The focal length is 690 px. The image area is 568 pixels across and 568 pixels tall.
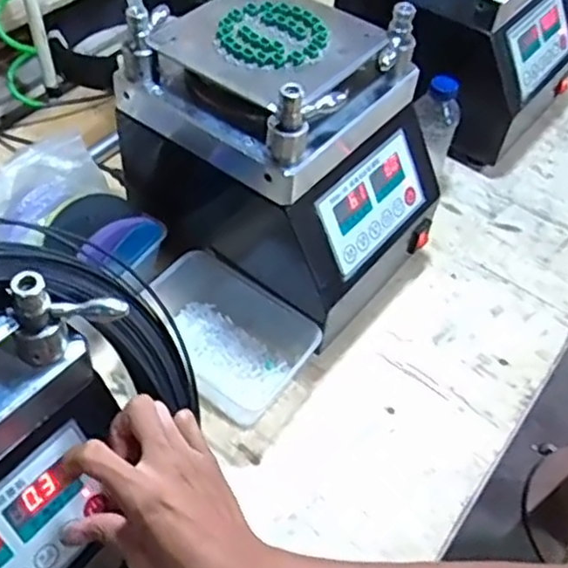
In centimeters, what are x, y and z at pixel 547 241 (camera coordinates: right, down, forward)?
(33.7, -5.6, 90.6)

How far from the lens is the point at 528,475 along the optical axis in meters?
1.59

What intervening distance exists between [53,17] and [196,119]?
2.039ft

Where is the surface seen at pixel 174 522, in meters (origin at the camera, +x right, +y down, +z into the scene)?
(-0.069, 0.149, 0.433)

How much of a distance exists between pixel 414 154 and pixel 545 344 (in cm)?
26.5

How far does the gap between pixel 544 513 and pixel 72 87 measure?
1.24 m

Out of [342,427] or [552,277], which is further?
[552,277]

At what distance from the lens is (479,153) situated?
0.96 meters

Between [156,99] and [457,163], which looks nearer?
[156,99]

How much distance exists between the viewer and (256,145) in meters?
0.60

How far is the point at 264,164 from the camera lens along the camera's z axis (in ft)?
1.95

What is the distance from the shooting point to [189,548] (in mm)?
434

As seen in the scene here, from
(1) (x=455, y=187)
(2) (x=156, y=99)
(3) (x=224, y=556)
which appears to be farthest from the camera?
(1) (x=455, y=187)

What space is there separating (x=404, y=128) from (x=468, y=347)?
0.25m

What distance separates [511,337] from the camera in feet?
2.61

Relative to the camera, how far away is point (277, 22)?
2.164 feet

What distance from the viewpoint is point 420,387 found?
2.446 feet

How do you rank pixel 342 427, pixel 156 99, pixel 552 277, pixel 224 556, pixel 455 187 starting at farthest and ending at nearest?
pixel 455 187
pixel 552 277
pixel 342 427
pixel 156 99
pixel 224 556

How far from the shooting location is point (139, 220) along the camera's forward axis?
27.20 inches

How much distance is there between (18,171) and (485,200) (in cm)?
60.2

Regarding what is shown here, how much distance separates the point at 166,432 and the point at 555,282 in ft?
1.89

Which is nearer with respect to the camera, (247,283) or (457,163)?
(247,283)

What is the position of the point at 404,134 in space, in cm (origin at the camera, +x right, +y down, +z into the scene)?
(12.5, -15.5, 71.8)
